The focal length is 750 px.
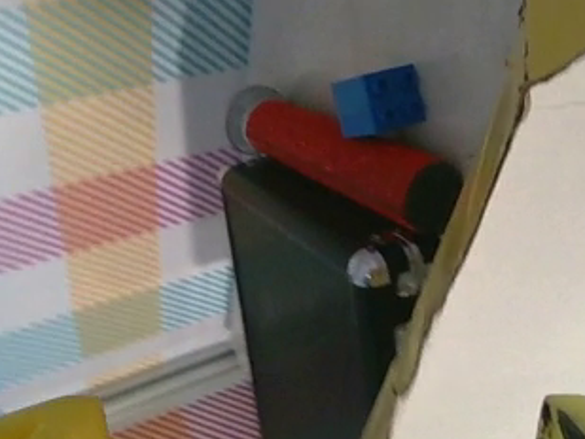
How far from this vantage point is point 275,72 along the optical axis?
0.56 m

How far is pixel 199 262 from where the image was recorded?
778 millimetres

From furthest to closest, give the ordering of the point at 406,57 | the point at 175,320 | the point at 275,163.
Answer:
the point at 175,320
the point at 275,163
the point at 406,57

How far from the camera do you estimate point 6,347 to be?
738 millimetres

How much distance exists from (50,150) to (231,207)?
0.17 meters

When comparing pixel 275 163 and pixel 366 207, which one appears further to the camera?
pixel 275 163

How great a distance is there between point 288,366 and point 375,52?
8.50 inches

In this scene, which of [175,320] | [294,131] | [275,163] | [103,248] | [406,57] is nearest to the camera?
[406,57]

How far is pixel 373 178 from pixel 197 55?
0.830ft

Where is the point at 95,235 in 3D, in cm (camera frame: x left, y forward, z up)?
(17.8, 68.1, -1.4)

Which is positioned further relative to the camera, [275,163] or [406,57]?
[275,163]

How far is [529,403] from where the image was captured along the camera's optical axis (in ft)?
0.74

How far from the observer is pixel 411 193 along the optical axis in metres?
0.37

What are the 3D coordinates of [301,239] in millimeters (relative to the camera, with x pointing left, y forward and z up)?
(-6, 423, -11)

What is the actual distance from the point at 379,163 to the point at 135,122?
0.934 feet

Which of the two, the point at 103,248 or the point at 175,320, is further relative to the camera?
the point at 175,320

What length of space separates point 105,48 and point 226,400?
1.640 feet

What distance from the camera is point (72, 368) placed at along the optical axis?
81.2cm

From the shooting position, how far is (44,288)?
702 millimetres

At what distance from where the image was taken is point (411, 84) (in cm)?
38.6

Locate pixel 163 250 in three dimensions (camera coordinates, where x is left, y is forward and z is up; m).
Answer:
(0.126, 0.740, -0.029)

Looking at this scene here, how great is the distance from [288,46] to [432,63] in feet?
0.56

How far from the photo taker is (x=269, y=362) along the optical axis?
53.8 cm
